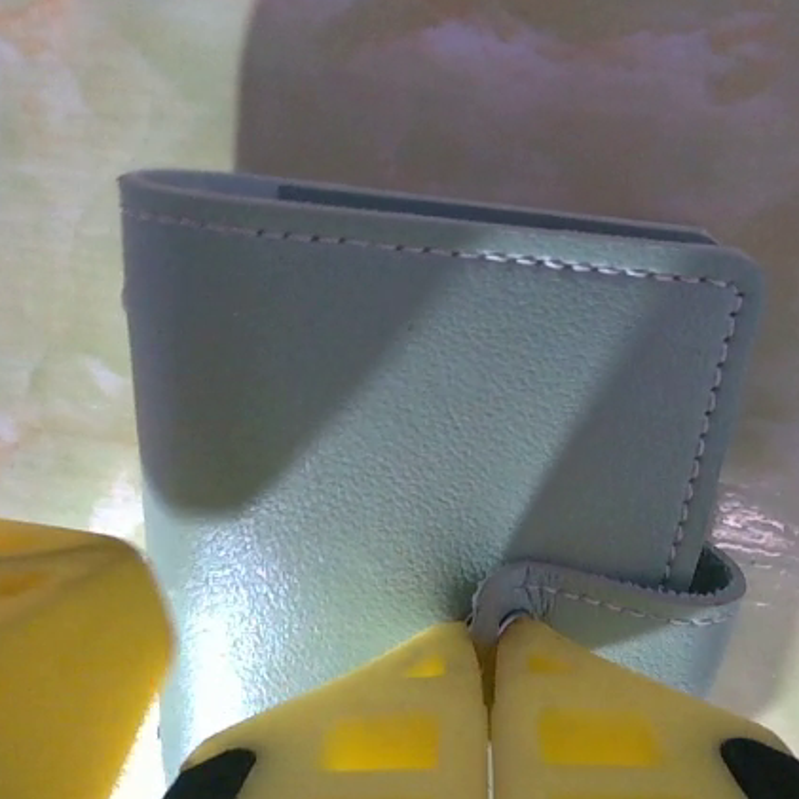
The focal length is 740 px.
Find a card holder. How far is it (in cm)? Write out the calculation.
Location: (420, 410)
Opposite edges: (146, 470), (734, 419)
Span in the image = √((734 - 146)² + (470 - 419)²) = 590 px
True span ≈ 7.3 cm
Depth = focal length × true span / span in the image = 740 × 7.3 / 590 = 9.2 cm
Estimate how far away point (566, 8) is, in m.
0.087
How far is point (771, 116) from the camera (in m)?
0.087
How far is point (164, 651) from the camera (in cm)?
8.5
